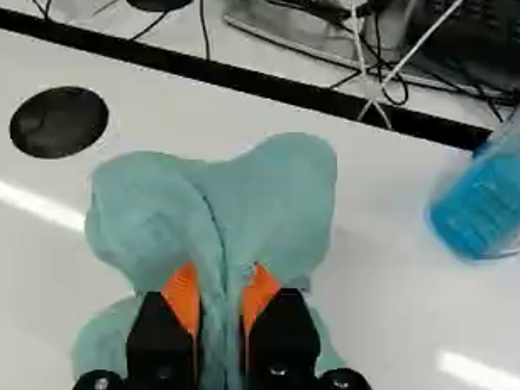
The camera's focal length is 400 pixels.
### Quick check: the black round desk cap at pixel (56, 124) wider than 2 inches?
yes

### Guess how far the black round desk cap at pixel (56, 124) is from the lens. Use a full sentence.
The distance from the camera to the black round desk cap at pixel (56, 124) is 14.7 inches.

